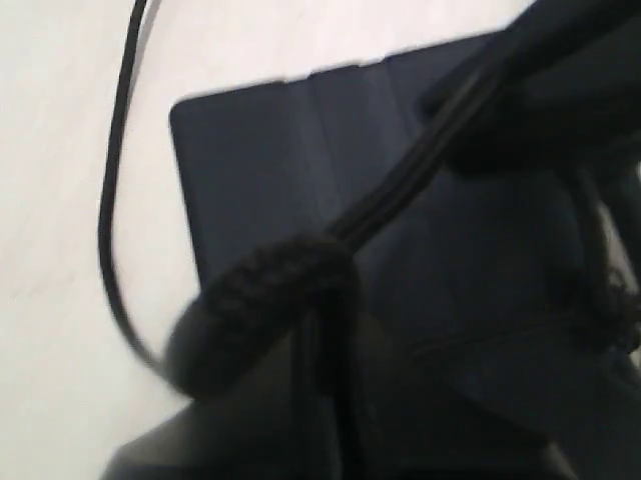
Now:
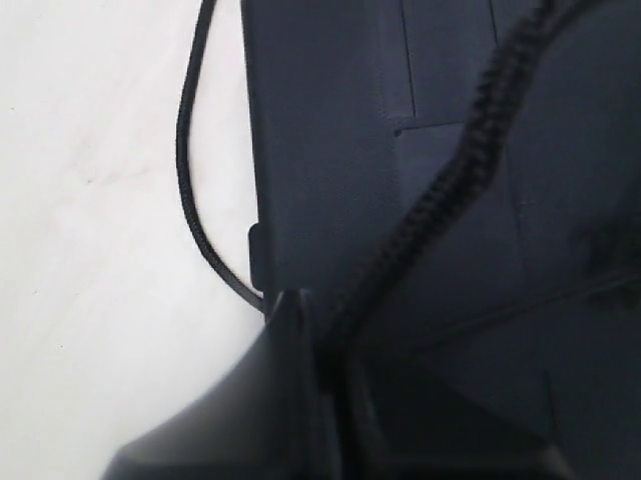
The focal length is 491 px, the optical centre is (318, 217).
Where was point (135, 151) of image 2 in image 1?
[59, 261]
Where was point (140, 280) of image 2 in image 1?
[70, 393]
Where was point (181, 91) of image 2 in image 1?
[102, 198]
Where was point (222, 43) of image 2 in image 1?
[139, 148]
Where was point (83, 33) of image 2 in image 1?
out of view
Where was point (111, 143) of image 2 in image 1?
[34, 255]
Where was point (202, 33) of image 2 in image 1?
[119, 140]
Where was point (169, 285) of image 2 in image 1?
[100, 395]
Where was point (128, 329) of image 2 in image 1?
[61, 445]
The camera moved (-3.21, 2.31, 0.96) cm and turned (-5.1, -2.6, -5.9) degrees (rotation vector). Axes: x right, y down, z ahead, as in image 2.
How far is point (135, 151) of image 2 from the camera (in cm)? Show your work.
Same point in image 1: (59, 261)
Lens distortion: small
Without the rotation = (59, 261) rotated by (5.1, 2.6, 5.9) degrees = (86, 192)
Parallax in x = 86 - 135 = -49 px
Pixels from centre = 86 - 318 = -232 px
Depth = (focal length · move right - pixels from centre · move ahead) / parallax = (491 · (-3.21) - (-232) · 0.96) / (-49) = (-1576.11 - (-222.72)) / (-49) = -1353.39 / (-49) = 27.6 cm
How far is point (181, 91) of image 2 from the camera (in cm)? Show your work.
Same point in image 1: (102, 198)
Lens distortion: small
Without the rotation = (102, 198) rotated by (5.1, 2.6, 5.9) degrees = (131, 134)
Parallax in x = 131 - 181 = -50 px
Pixels from centre = 131 - 318 = -187 px
Depth = (focal length · move right - pixels from centre · move ahead) / parallax = (491 · (-3.21) - (-187) · 0.96) / (-50) = (-1576.11 - (-179.52)) / (-50) = -1396.59 / (-50) = 27.9 cm
